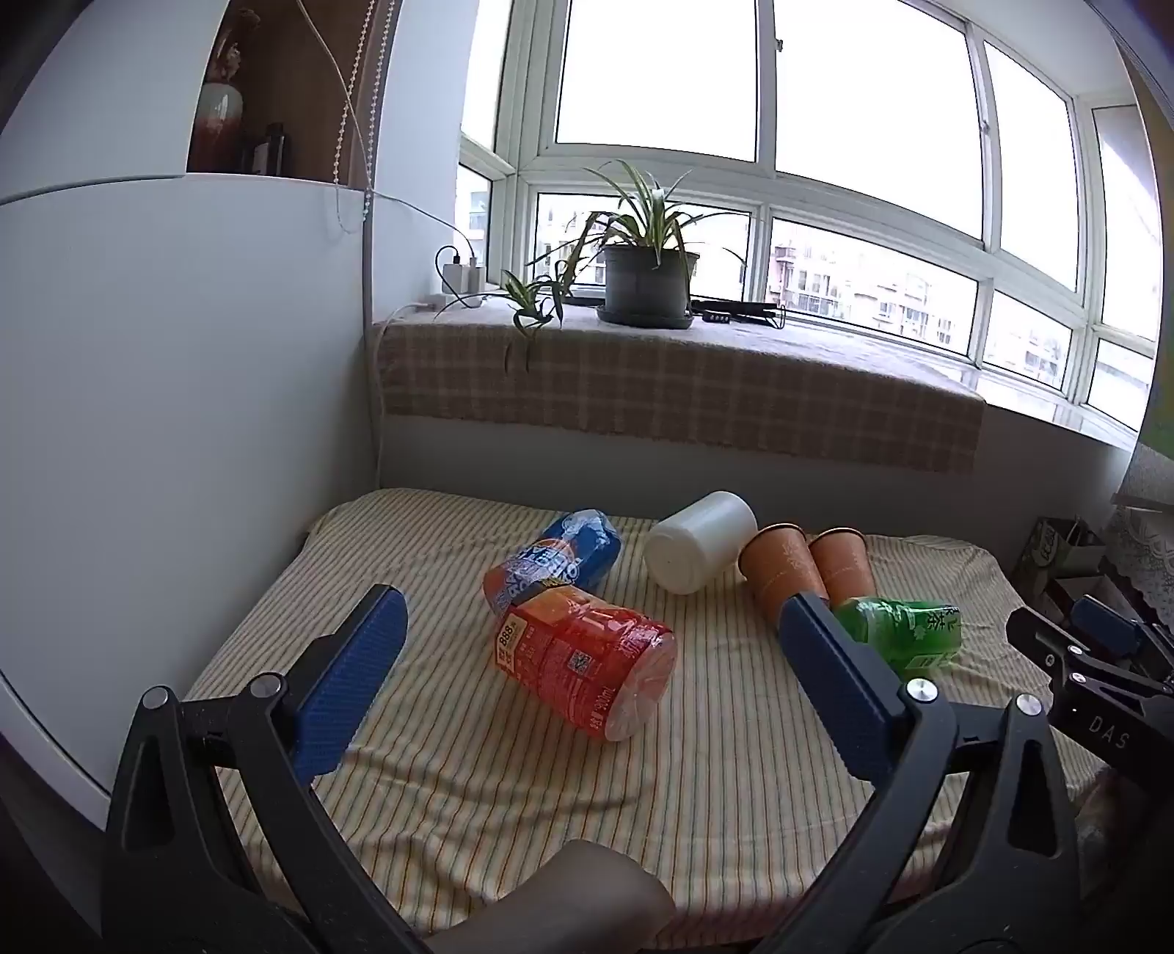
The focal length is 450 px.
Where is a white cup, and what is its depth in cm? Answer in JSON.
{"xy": [701, 541], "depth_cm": 36.7}
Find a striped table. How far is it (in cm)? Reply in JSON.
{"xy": [456, 793], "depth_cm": 20.7}
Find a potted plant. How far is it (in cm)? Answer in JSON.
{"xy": [646, 272], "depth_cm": 59.0}
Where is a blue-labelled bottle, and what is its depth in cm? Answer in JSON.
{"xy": [558, 562], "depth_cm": 34.3}
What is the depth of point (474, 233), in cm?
103.8
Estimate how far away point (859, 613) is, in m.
0.286
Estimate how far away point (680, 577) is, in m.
0.383
